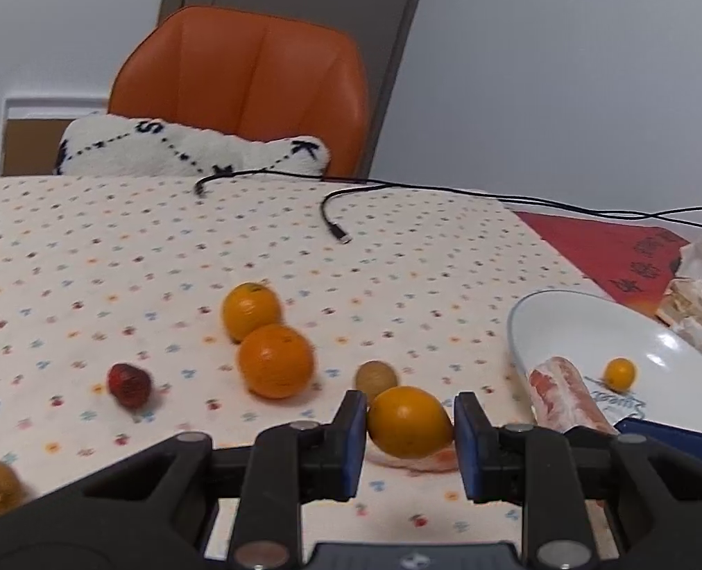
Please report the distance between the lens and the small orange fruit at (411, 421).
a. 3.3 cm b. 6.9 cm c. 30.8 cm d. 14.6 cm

d

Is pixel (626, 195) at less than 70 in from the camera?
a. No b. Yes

b

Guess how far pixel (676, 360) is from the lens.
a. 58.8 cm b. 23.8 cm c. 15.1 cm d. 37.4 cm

d

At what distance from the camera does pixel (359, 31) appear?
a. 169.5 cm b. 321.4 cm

a

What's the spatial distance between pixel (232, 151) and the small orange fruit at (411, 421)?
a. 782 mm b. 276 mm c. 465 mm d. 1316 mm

a

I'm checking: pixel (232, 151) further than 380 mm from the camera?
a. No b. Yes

b

